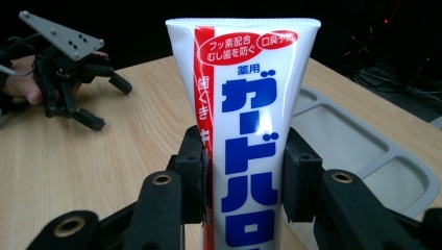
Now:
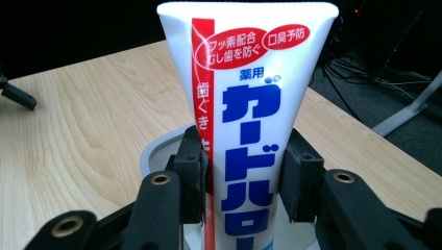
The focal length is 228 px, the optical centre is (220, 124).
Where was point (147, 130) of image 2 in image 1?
hidden
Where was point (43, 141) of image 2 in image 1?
[140, 117]
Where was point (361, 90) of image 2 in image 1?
[392, 98]
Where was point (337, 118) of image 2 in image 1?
[381, 106]
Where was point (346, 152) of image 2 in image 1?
[393, 133]
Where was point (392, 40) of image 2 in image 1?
[425, 48]
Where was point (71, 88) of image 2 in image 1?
[152, 79]
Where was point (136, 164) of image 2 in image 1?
hidden
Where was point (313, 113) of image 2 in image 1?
[359, 101]
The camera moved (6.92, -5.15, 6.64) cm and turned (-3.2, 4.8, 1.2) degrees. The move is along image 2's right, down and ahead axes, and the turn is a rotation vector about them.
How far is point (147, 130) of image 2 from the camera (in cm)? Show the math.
Match in image 1: hidden, so can't triangulate
Estimated depth ≈ 31.8 cm
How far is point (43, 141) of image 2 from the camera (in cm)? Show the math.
Match in image 1: (140, 117)
Lens distortion: small
With the camera's turn undone = (140, 117) rotated by (3.2, -4.8, -1.2) degrees = (117, 106)
Parallax in x = 117 − 43 = 74 px
Pixels from centre = 117 − 220 = -103 px
Depth = (focal length × move right − pixels from centre × move ahead) / parallax = (228 × 6.92 − (-103) × 6.64) / 74 = (1577.76 − (-683.92)) / 74 = 2261.68 / 74 = 30.6 cm
